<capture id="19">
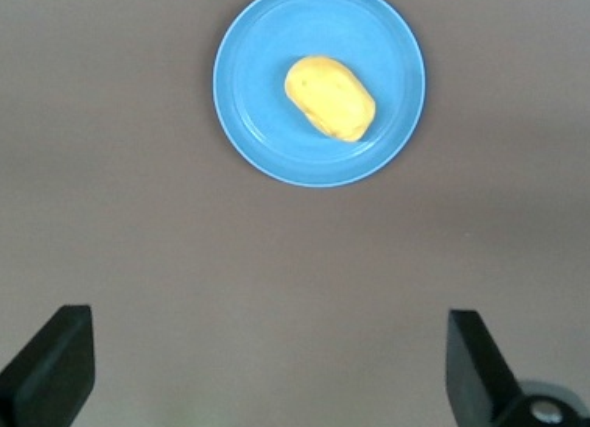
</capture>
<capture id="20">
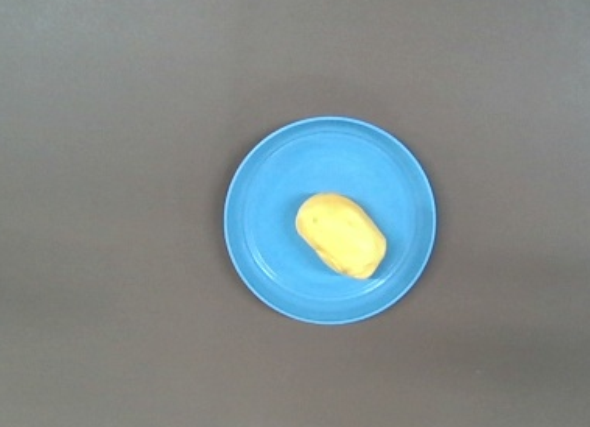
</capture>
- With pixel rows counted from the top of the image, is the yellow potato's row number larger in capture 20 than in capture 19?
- Yes.
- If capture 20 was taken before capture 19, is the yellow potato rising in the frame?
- Yes.
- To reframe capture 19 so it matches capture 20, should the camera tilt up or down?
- Up.
